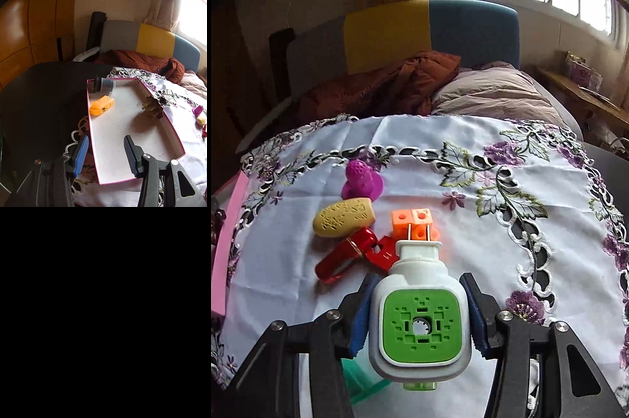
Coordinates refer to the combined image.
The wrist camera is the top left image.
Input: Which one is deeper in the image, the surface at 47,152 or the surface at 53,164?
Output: I think the surface at 47,152.
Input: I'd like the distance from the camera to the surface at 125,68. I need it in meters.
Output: It's about 0.427 meters away.
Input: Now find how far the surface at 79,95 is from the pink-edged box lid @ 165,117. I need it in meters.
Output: About 0.260 meters, straight-line.
